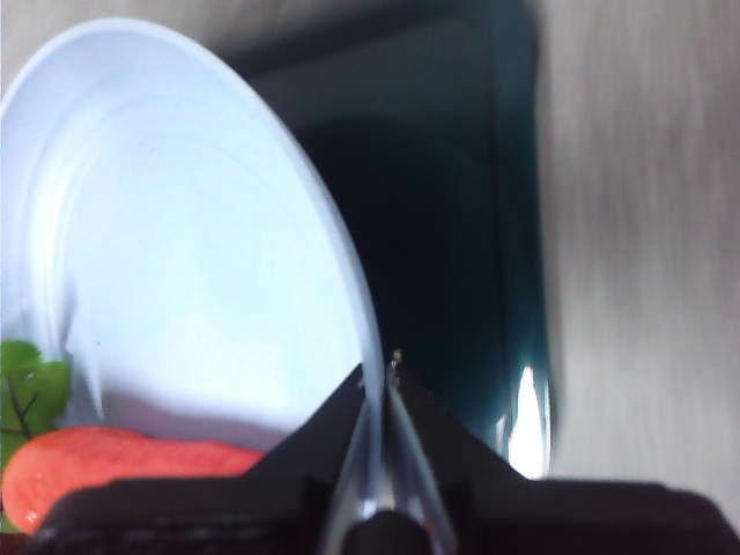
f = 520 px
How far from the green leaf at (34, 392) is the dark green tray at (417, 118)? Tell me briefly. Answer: Roughly 18.8 centimetres.
